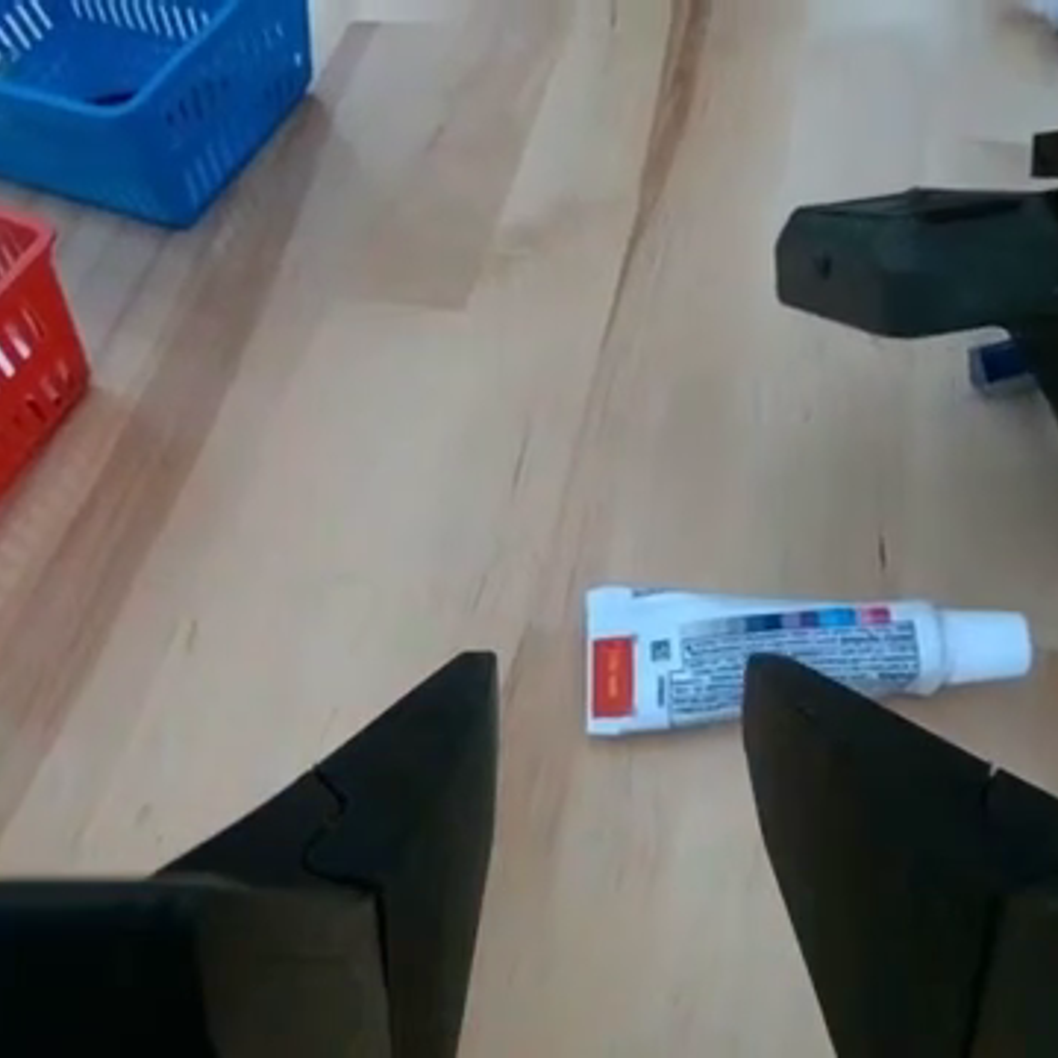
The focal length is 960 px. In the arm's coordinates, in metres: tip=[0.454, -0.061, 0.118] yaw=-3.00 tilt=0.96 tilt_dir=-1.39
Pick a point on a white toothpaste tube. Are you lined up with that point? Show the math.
White toothpaste tube: at (671, 642)
Going straight down, the gripper lands at: (621, 941)
Offset right in the picture ~ 0.015 m
Offset up in the picture ~ 0.064 m
Picture right, in the arm's axes = (cos(yaw), sin(yaw)) = (cos(-3.00), sin(-3.00)) = (-0.990, -0.141)
Picture up, in the arm's axes = (-sin(yaw), cos(yaw)) = (0.141, -0.990)
Move = offset right * picture right + offset up * picture up = 0.015 * (-0.990, -0.141) + 0.064 * (0.141, -0.990) = (-0.006, -0.065) m
New position = tip + move = (0.454, -0.061) + (-0.006, -0.065) = (0.448, -0.126) m
Distance to move = sqrt((-0.006)**2 + (-0.065)**2) = 0.065 m
Lined up (within 0.02 m)? 0.065 >= 0.02, so no
